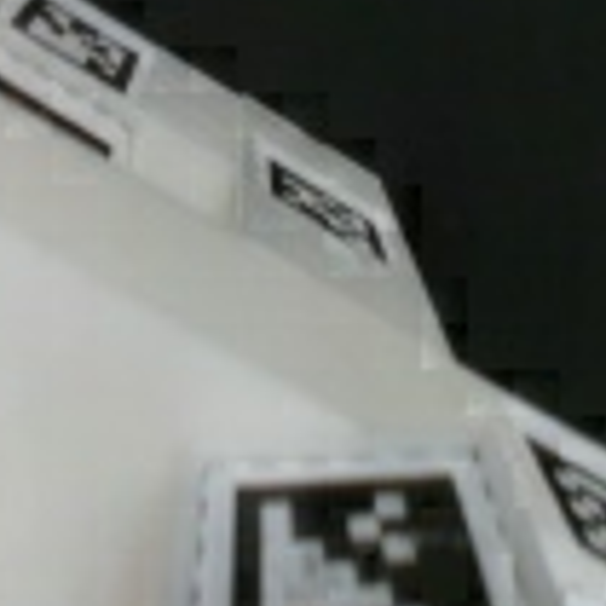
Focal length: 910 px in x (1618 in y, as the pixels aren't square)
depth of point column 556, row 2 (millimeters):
182
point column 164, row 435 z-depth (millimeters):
96
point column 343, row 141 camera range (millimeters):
183
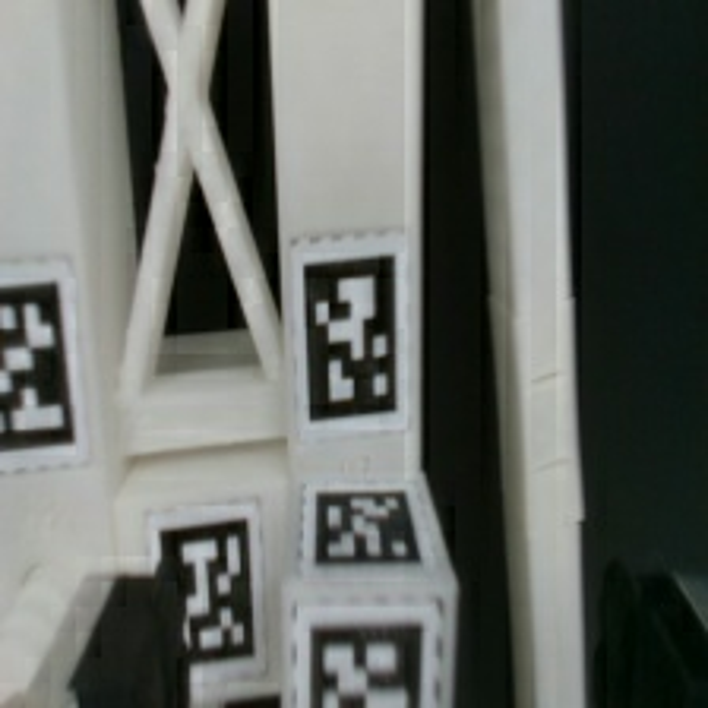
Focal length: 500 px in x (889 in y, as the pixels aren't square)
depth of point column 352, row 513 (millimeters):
102
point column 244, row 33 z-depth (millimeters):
190
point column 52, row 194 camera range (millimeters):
100
